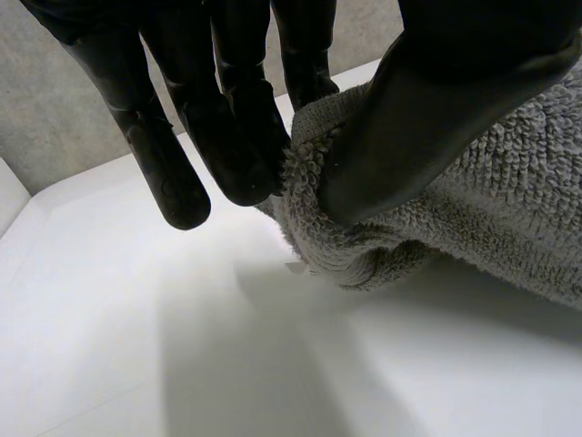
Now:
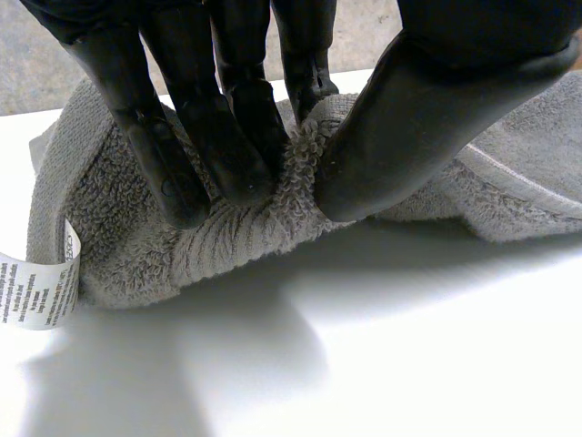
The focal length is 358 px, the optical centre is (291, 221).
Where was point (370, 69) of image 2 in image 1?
hidden
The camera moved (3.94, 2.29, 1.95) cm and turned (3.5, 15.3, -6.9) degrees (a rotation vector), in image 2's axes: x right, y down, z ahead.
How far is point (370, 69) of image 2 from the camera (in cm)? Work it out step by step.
Same point in image 1: hidden, so can't triangulate
Depth by eye ≈ 86.4 cm
